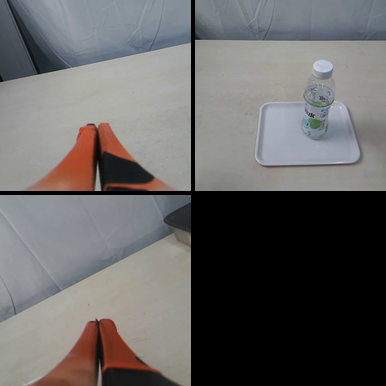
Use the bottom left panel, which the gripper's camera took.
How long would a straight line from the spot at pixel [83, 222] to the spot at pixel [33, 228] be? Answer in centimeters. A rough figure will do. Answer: Around 17 centimeters.
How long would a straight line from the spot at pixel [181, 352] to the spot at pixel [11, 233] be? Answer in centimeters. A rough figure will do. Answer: Around 62 centimeters.
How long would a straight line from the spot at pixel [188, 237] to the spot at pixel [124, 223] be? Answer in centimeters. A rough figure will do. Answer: Around 25 centimeters.
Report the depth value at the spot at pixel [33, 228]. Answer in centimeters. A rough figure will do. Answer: It's 66 centimeters away.
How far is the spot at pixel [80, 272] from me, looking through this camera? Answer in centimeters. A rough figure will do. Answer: I'd say 76 centimeters.
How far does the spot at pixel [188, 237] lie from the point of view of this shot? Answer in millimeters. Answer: That's 508 millimeters.
